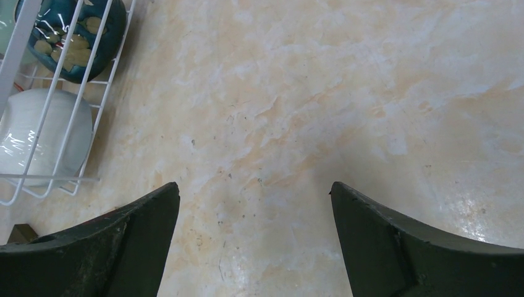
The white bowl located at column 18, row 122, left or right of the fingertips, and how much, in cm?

23.4 cm to the left, roughly.

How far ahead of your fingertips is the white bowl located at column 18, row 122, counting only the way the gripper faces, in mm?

Something like 108 mm.

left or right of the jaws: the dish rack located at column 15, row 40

That's left.

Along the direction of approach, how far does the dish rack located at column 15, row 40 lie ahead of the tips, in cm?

Looks like 13.1 cm.

